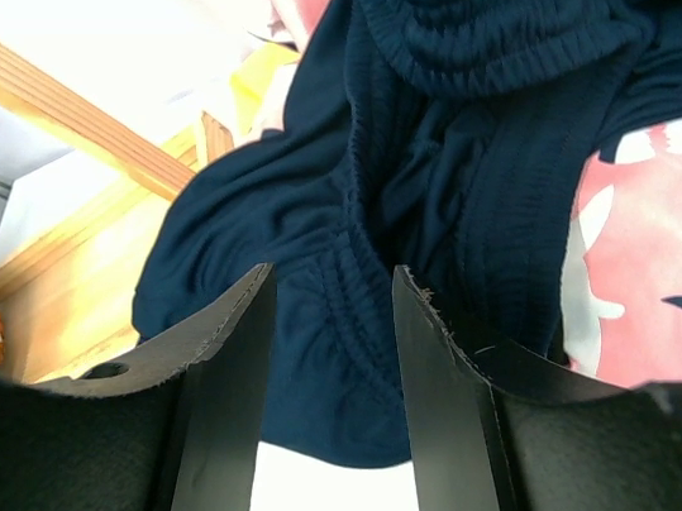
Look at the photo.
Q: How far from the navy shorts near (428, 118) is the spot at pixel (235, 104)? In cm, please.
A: It's about 23.8 centimeters.
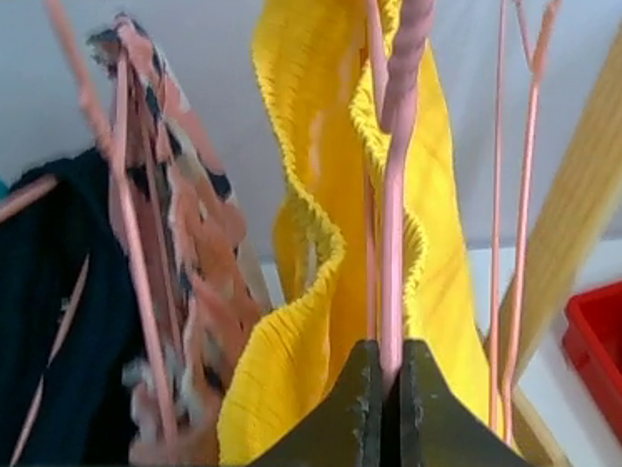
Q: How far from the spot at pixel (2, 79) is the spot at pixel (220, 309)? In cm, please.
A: It's about 36.0 centimeters.
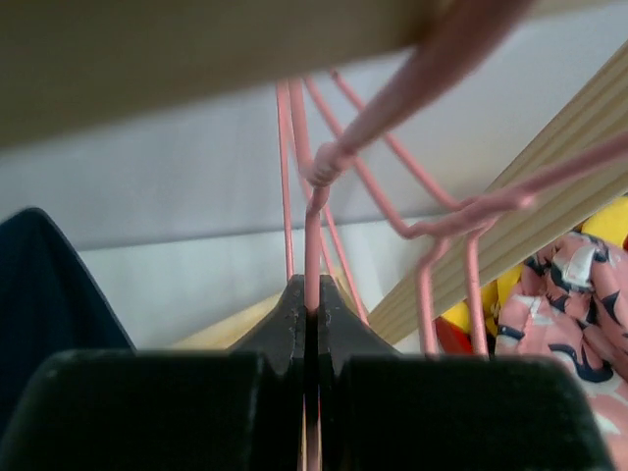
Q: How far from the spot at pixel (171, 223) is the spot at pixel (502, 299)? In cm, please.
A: It's about 48.4 centimeters.
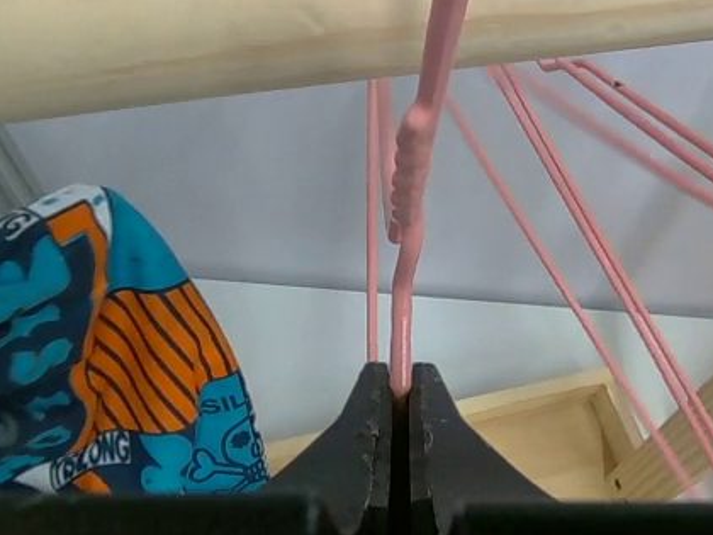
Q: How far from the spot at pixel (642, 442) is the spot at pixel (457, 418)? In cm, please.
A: It's about 50.4 centimeters.
